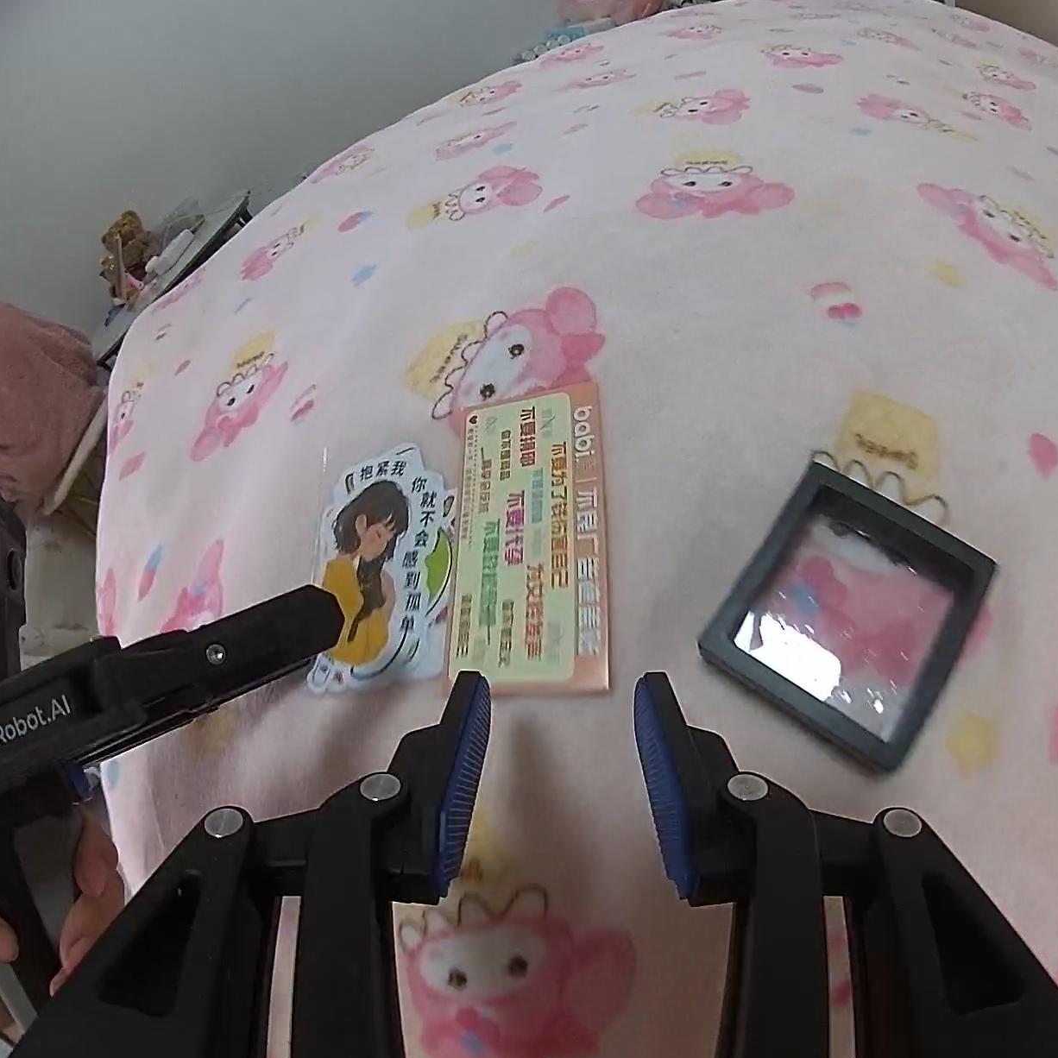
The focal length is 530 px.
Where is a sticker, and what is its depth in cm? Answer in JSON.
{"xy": [385, 563], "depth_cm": 18.9}
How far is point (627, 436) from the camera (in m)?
0.181
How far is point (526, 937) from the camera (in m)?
0.125
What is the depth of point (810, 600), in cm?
14.5
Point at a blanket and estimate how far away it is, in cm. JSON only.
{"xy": [825, 217], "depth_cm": 20.2}
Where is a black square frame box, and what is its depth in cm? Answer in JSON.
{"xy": [847, 614], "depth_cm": 14.0}
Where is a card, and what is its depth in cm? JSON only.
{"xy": [536, 550], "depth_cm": 17.3}
